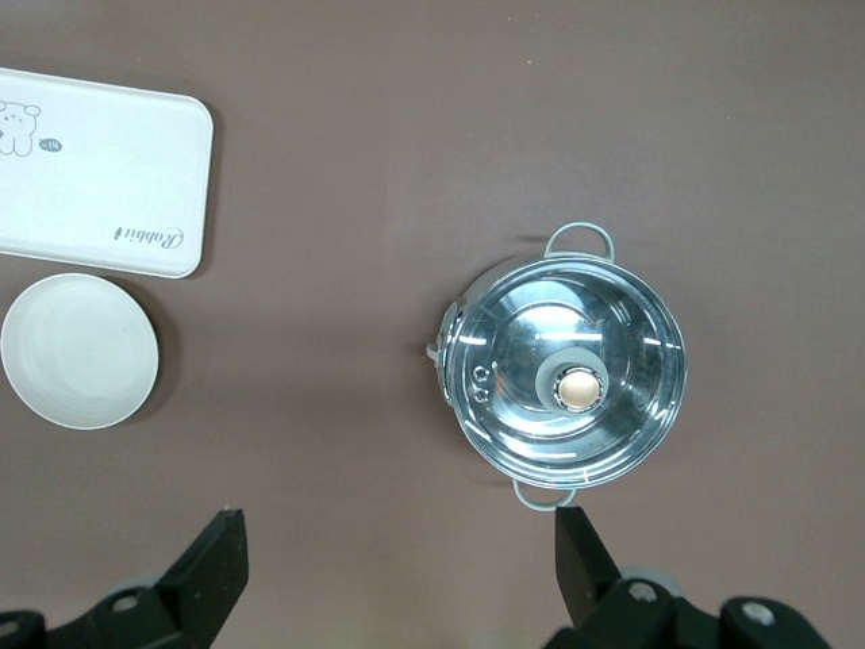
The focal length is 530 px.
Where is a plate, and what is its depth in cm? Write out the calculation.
Position in the image: (79, 350)
Endpoints: (22, 294), (136, 408)
Size in the image = √((136 - 22)² + (408 - 294)²) = 161 px
True size ≈ 19.9 cm
Distance from the camera = focal length · true size / size in the image = 530 · 19.9 / 161 = 65.5 cm
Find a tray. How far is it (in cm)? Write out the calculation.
Position in the image: (106, 162)
Endpoints: (86, 264), (111, 86)
Size in the image = √((111 - 86)² + (264 - 86)²) = 180 px
True size ≈ 22.2 cm
Distance from the camera = focal length · true size / size in the image = 530 · 22.2 / 180 = 65.4 cm
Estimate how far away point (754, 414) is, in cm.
67.5
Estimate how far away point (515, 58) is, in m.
0.63
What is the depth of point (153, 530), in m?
0.71
